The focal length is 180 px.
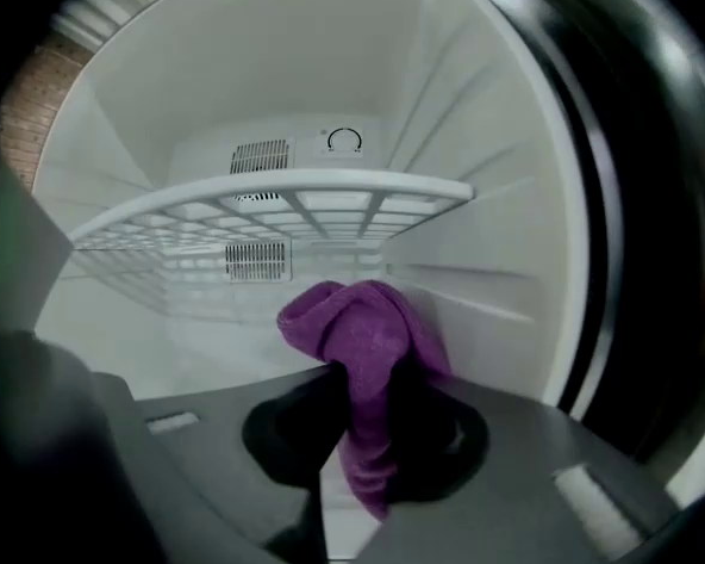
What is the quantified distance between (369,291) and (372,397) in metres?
0.06

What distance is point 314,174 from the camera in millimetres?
57

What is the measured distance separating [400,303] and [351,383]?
0.05 m

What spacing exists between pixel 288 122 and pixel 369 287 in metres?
0.27

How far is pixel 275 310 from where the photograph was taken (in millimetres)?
231

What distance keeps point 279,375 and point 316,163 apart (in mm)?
293

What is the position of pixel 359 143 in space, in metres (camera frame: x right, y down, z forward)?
(0.006, -0.183, 0.203)

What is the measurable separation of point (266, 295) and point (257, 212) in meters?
0.17

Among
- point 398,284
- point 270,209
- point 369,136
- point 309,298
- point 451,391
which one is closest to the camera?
point 451,391

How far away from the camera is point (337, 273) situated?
22.6 centimetres

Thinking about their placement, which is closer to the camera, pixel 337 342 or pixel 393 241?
pixel 337 342

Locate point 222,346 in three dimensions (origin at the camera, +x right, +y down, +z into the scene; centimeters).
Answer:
(-19.7, 9.6, 23.3)

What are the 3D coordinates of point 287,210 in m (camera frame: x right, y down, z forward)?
(-0.032, -0.035, 0.082)

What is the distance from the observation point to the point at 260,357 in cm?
23.5

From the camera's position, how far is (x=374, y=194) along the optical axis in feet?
0.22

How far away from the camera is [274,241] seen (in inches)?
8.71

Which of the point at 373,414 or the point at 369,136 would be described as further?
the point at 369,136

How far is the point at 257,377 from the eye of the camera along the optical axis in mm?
236

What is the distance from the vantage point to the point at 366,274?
0.23 metres

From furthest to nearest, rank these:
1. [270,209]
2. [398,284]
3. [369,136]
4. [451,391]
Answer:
[369,136], [398,284], [270,209], [451,391]

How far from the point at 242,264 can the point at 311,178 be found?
21.5cm

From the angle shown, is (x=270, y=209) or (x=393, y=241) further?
(x=393, y=241)

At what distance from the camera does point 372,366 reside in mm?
83
